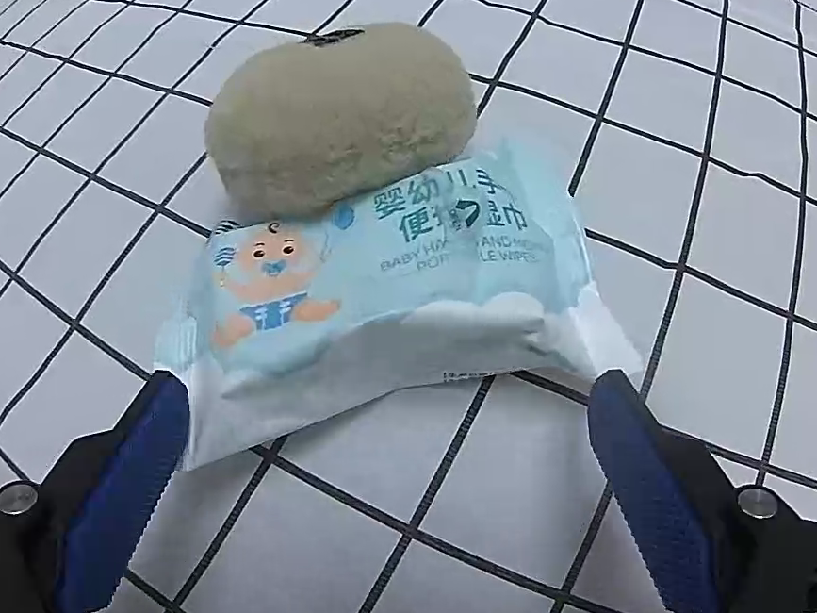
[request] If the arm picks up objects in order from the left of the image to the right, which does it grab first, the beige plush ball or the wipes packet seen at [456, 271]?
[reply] the beige plush ball
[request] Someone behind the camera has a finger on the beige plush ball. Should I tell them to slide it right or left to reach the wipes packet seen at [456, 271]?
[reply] right
